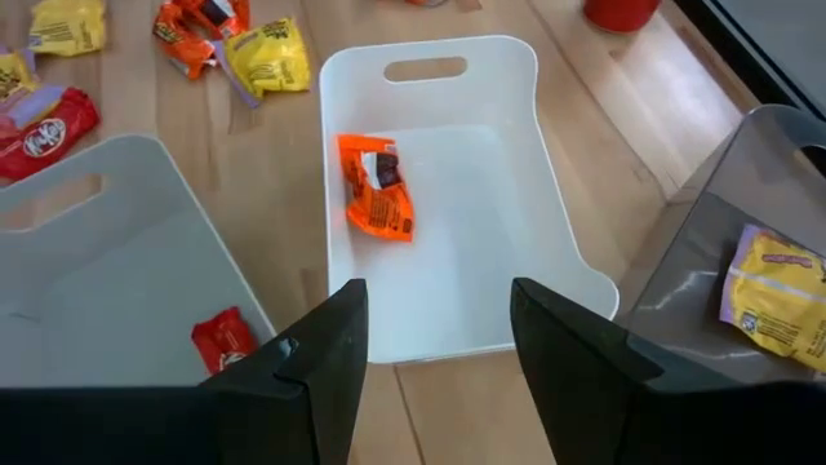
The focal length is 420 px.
What's the forward offset of the white tray at pixel <439, 78> from the fingertips along the tool axis (centimetres)? Answer in JSON. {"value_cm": 22.7}
